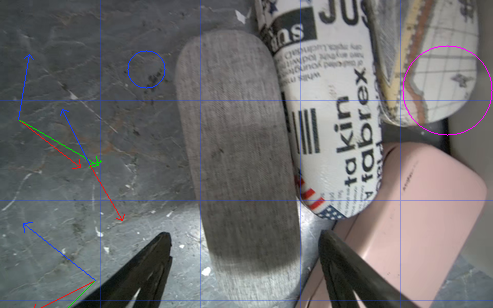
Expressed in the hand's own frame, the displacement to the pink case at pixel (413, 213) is 11 centimeters to the right, 0 centimeters up and 2 centimeters forward.
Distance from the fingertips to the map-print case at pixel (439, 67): 15 centimeters.
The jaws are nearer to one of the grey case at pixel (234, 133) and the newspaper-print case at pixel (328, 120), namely the grey case.
